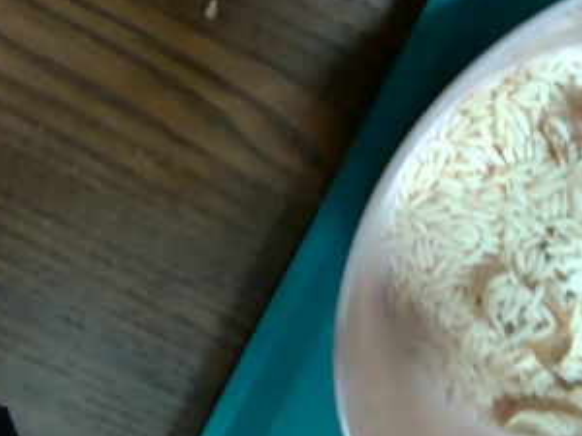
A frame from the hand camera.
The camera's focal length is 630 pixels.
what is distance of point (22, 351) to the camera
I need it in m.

~0.150 m.

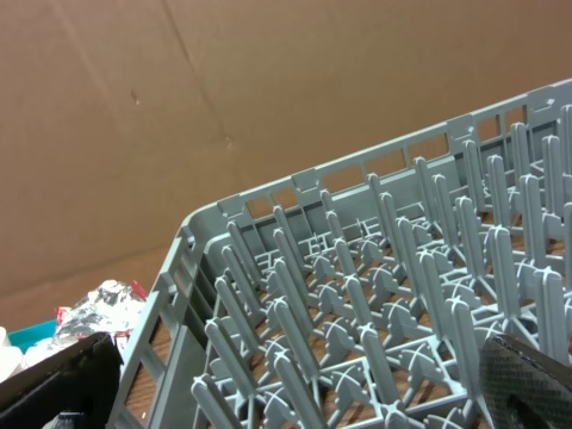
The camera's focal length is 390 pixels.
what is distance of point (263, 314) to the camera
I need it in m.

~0.398 m.

